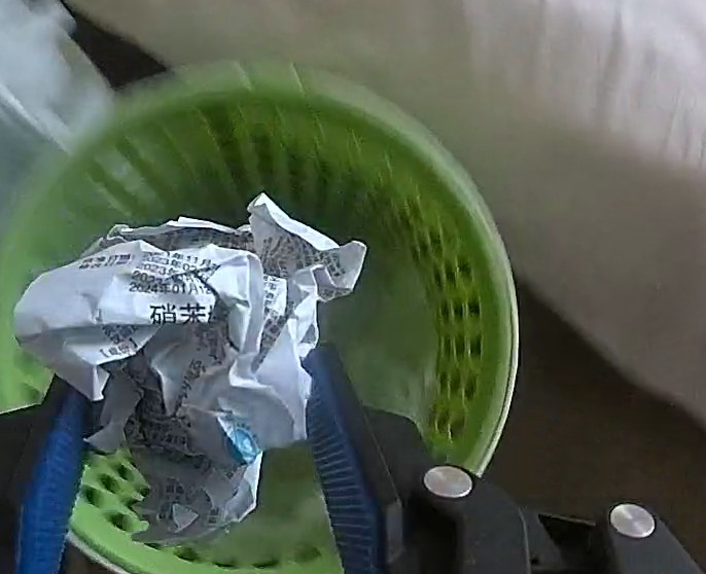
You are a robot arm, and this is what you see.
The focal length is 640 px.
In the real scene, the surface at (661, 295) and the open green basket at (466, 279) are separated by 189mm, point to point.
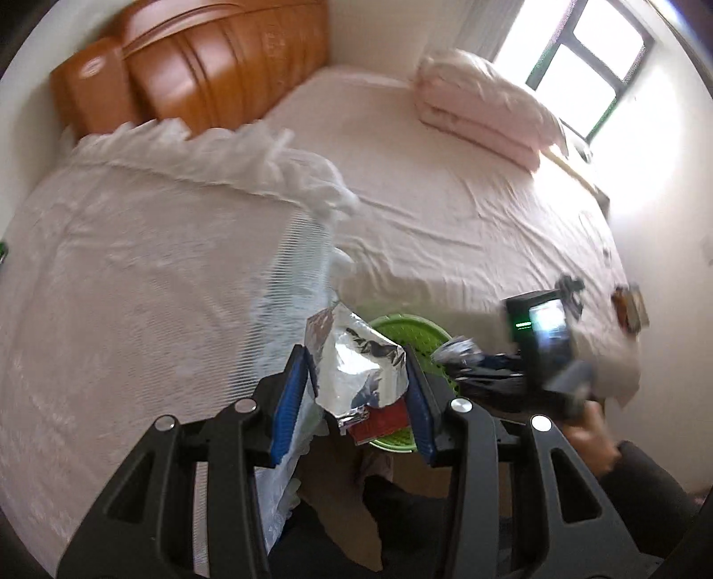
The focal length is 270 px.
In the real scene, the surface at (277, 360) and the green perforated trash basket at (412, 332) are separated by 421mm, point to point.
